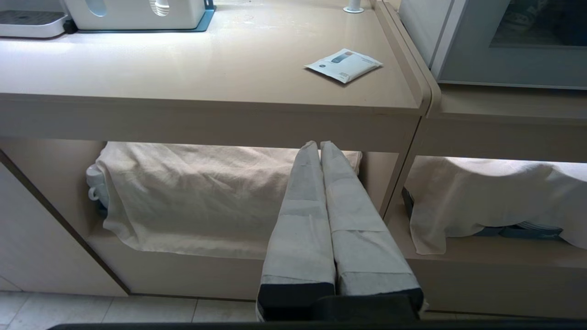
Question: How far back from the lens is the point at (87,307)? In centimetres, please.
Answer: The camera is 113 centimetres from the point at (87,307).

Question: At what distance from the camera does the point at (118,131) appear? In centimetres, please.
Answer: I'd estimate 55 centimetres.

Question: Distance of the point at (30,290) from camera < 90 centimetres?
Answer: No.

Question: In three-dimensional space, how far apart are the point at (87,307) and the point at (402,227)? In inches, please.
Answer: Around 47 inches.

